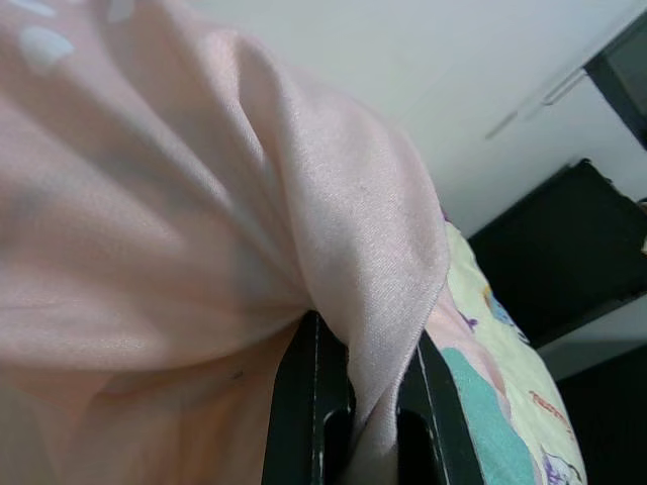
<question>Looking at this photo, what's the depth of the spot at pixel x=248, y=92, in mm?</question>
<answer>Its depth is about 99 millimeters.</answer>
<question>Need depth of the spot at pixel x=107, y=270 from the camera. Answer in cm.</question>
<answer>The camera is 9.8 centimeters from the spot at pixel x=107, y=270.</answer>
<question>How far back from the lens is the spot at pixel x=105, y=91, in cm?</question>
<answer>Its depth is about 10.4 centimeters.</answer>
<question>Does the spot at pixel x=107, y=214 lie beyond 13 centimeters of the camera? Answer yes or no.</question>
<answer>No</answer>
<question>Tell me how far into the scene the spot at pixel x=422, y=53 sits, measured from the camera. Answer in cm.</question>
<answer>I'd say 85.5 centimeters.</answer>
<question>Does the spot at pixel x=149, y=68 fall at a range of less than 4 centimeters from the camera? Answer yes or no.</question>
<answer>No</answer>
